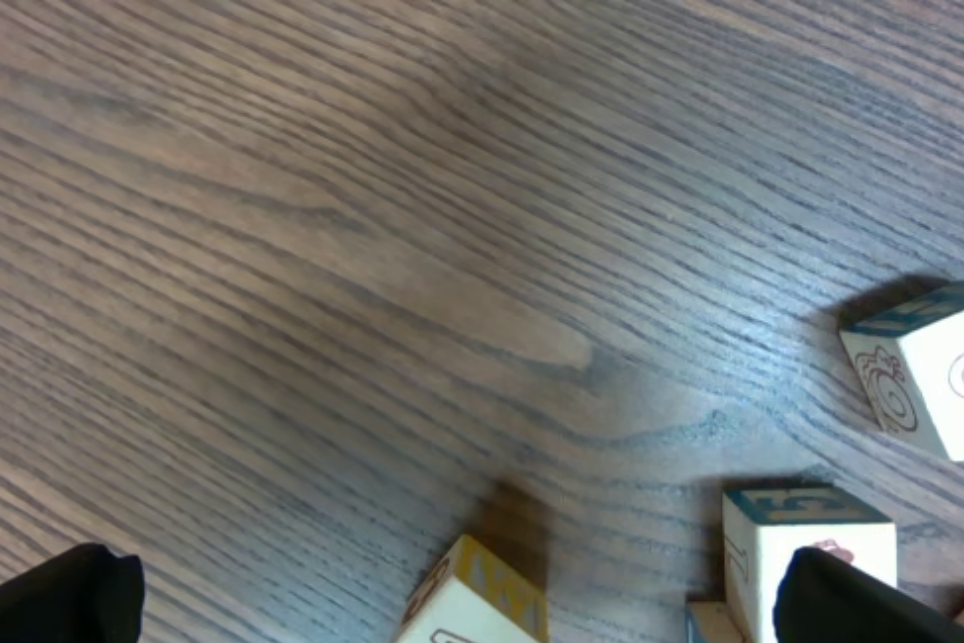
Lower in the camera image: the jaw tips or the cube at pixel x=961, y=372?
The jaw tips

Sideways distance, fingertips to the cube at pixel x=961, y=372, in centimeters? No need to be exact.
11 cm to the right

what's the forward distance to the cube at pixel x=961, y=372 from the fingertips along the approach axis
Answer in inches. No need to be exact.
Roughly 2 in

